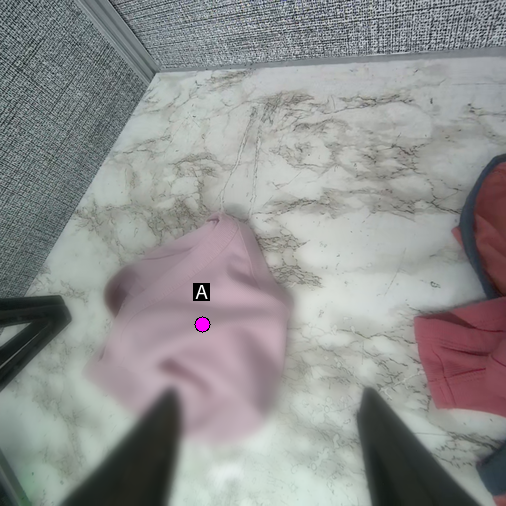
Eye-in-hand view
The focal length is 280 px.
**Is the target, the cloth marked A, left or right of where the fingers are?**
left

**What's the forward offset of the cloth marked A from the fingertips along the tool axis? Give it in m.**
0.167 m

